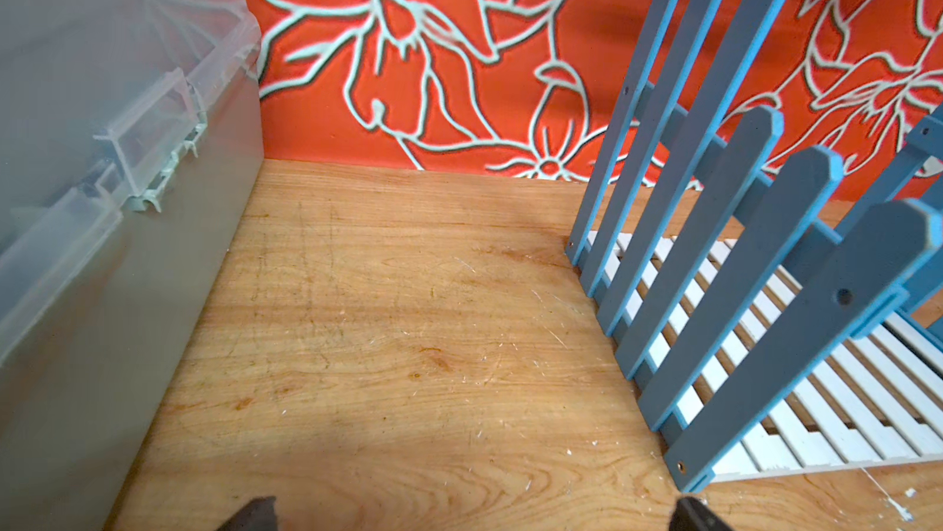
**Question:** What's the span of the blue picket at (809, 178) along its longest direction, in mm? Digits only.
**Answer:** 159

